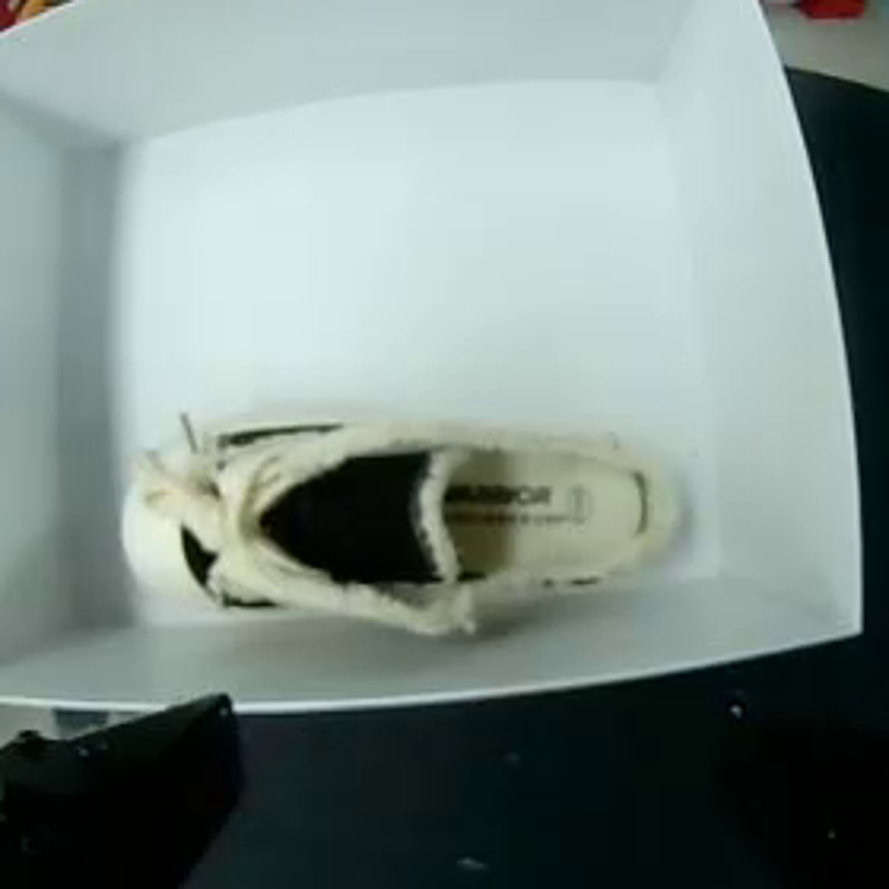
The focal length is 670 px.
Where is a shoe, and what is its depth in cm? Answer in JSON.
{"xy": [398, 522], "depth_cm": 27.8}
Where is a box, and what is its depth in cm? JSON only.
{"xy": [461, 169], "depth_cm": 33.9}
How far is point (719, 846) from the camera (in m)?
0.34
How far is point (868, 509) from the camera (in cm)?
34.6
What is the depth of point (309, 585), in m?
0.25
